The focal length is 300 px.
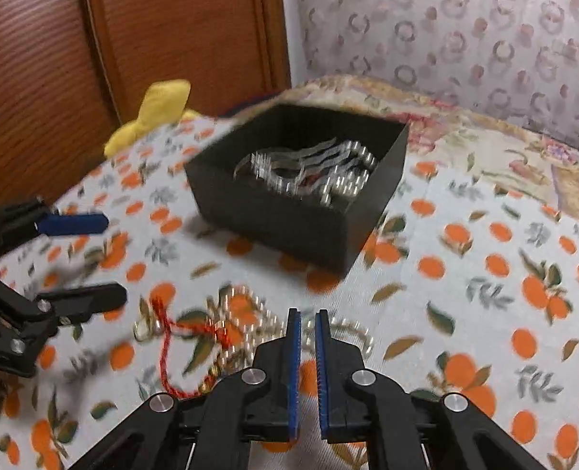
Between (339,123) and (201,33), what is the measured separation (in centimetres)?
92.5

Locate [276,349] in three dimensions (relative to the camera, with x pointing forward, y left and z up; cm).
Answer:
(9.1, 0.5, -3.7)

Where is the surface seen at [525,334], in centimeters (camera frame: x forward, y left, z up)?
(13.1, -14.4, -6.0)

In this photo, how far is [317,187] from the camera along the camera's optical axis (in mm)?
227

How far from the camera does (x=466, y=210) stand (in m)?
0.213

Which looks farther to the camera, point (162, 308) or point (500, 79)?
point (500, 79)

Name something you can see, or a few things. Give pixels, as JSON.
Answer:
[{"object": "wooden slatted door", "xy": [46, 34]}, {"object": "red cord", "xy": [195, 335]}, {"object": "loose pearl strand", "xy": [348, 330]}]

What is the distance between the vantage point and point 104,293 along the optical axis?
133 millimetres

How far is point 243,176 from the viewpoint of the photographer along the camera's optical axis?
25.6 centimetres

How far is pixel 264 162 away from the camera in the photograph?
222mm

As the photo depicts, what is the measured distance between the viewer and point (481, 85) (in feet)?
4.603

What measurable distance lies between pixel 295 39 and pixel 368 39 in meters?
0.565

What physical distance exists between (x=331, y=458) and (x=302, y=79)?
2.429 meters

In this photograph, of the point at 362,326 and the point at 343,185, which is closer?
the point at 362,326

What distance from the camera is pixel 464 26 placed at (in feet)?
3.974

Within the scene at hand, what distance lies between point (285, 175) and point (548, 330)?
22.4 cm

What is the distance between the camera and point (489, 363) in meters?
0.125
